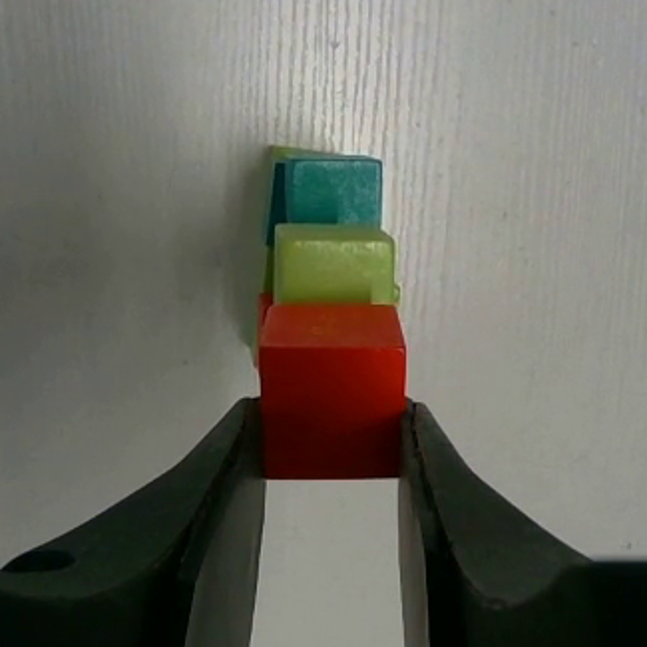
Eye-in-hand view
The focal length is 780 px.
In a coordinate system for this image where y increases upward, would the lime-green bottom block at 325,263 get a lower y value than the red cube at 331,361? -> no
Sliding a ruler held flat across the picture from its bottom edge upward, which of the lime-green bottom block at 325,263 or the red cube at 331,361 does the ruler reach first? -> the red cube
